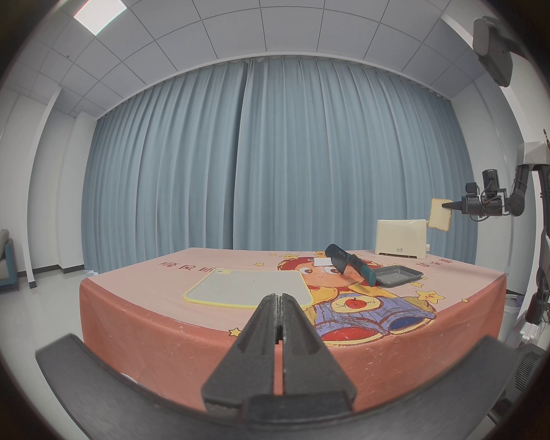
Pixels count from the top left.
**What is the depth separation between the surface at [273, 287] and the surface at [206, 145], the farther of the two?**
approximately 94.6 cm

**Any idea how far the surface at [371, 264] is from the surface at [325, 203]?**
approximately 78.7 cm

**Between the surface at [227, 95] and the surface at [371, 264], which is nearer the lens?**
the surface at [371, 264]

**Camera-to-surface at [281, 101] range?**
approximately 122.7 cm

**Calculate the distance from the surface at [227, 95] to the surface at [206, 145].**
approximately 63.1 cm

**How far from the camera would you say the surface at [189, 329] is?**
approximately 16.3 cm

**How far off is the surface at [325, 203] from whoever took this picture?**
approximately 119.2 cm

**I need the actual distance from the surface at [281, 101] to the surface at [189, 329], not the on-screen one.**
approximately 169.5 cm

